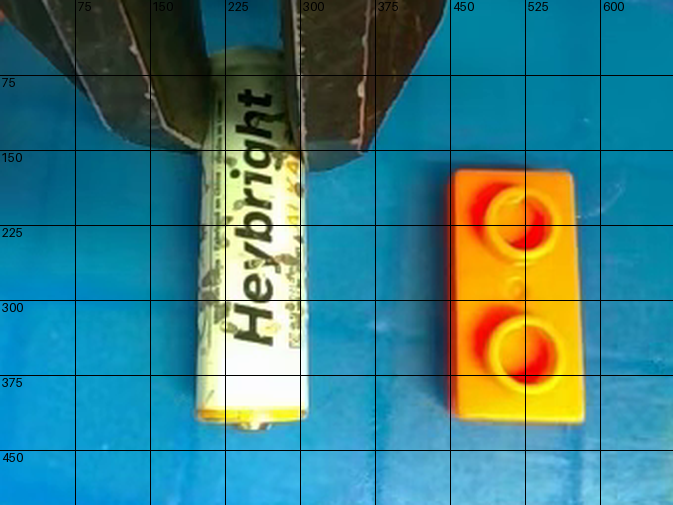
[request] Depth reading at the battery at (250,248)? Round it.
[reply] Maybe 10 cm.
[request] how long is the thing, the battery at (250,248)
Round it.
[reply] 5 cm, roughly.
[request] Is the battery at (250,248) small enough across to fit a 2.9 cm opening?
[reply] yep
